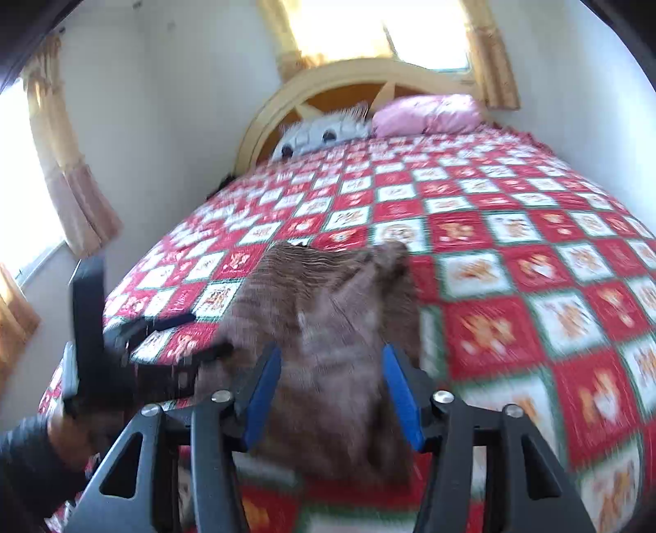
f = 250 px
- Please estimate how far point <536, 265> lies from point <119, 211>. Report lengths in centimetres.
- I get 194.7 cm.
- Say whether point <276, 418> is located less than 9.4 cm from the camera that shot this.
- no
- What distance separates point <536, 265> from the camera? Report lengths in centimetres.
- 23.7 cm from the camera.
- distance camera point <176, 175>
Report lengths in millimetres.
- Its depth is about 1658 mm.
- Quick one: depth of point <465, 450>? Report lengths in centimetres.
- Maybe 4.9 cm.
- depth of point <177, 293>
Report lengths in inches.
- 17.0 in.
